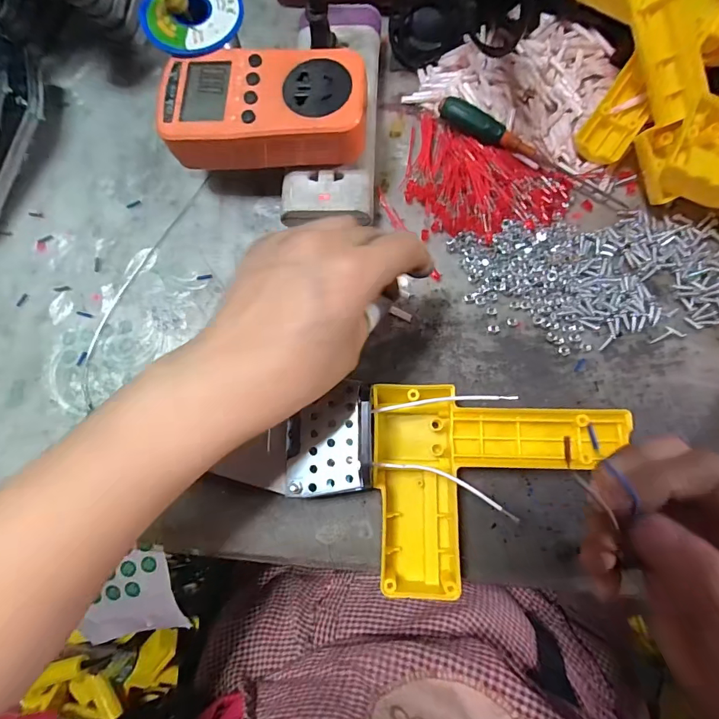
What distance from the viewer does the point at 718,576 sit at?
0.142 m

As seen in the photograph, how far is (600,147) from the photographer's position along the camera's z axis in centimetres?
29.2

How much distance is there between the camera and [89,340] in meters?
0.279

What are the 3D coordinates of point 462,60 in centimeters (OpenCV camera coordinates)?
(7.9, -22.8, 31.0)

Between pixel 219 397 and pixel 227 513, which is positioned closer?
pixel 219 397

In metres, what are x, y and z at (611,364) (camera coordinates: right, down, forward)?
(0.167, 0.003, 0.269)

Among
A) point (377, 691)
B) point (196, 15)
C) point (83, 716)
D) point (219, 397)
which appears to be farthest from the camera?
point (83, 716)

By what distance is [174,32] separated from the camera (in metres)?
0.256

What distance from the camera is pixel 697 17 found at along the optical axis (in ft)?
0.923

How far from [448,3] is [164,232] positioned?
0.283 m

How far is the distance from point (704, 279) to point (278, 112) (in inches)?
11.78

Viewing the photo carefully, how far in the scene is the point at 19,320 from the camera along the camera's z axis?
28.3cm

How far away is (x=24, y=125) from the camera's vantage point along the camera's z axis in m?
0.293

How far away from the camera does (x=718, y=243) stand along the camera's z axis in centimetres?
28.1

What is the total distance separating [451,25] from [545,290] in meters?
0.223

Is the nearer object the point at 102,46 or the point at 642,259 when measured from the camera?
the point at 642,259

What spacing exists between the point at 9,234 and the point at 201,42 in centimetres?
19.4

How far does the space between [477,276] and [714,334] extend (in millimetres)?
160

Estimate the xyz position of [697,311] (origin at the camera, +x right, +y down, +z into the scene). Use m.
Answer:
(0.226, -0.032, 0.271)

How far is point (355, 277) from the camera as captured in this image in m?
0.168

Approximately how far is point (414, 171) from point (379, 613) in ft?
1.123

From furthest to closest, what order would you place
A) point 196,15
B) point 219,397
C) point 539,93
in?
point 539,93 → point 196,15 → point 219,397

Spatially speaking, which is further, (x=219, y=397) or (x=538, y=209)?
(x=538, y=209)
